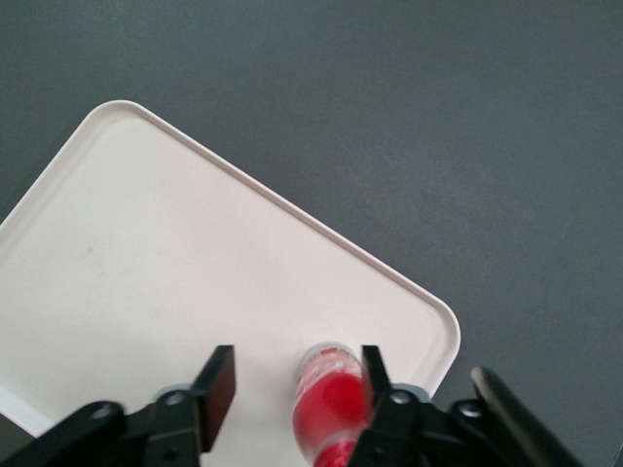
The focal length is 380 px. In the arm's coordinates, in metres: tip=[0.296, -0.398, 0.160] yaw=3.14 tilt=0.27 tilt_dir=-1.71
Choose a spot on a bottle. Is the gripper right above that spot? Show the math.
Bottle: at (330, 401)
Going straight down, the gripper lands at: (298, 326)
Offset right in the image ≈ 0.017 m
Offset up in the image ≈ -0.024 m
Image right, in the arm's axes = (cos(yaw), sin(yaw)) = (cos(3.14), sin(3.14)) = (-1.000, 0.002)
Image up, in the arm's axes = (-sin(yaw), cos(yaw)) = (-0.002, -1.000)
Move = offset right × image right + offset up × image up = 0.017 × (-1.000, 0.002) + (-0.024) × (-0.002, -1.000) = (-0.017, 0.024) m
New position = tip + move = (0.296, -0.398) + (-0.017, 0.024) = (0.279, -0.374) m
Length of the move = √((-0.017)² + 0.024²) = 0.029 m
Lined up (within 0.02 m)? 0.029 ≥ 0.02, so no
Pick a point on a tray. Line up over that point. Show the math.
Tray: at (176, 282)
Going straight down, the gripper lands at: (298, 326)
Offset right in the image ≈ -0.099 m
Offset up in the image ≈ 0.037 m
Image right, in the arm's axes = (cos(yaw), sin(yaw)) = (cos(3.14), sin(3.14)) = (-1.000, 0.002)
Image up, in the arm's axes = (-sin(yaw), cos(yaw)) = (-0.002, -1.000)
Move = offset right × image right + offset up × image up = -0.099 × (-1.000, 0.002) + 0.037 × (-0.002, -1.000) = (0.099, -0.037) m
New position = tip + move = (0.296, -0.398) + (0.099, -0.037) = (0.395, -0.435) m
Length of the move = √(0.099² + (-0.037)²) = 0.106 m
Already lined up (within 0.02 m)? 0.106 ≥ 0.02, so no
